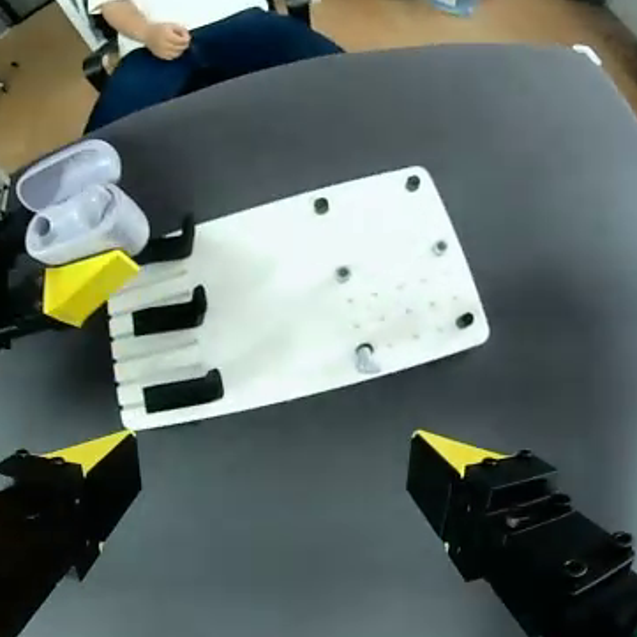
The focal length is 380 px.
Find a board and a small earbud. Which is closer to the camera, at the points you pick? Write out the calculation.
Board: at (288, 270), depth ≈ 28.9 cm
Small earbud: at (364, 360), depth ≈ 23.6 cm
Depths: 23.6 < 28.9
Closer: small earbud
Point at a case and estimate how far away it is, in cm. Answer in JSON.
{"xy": [78, 209], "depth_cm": 12.5}
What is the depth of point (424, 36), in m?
1.252
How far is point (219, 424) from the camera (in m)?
0.274
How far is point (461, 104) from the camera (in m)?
0.313
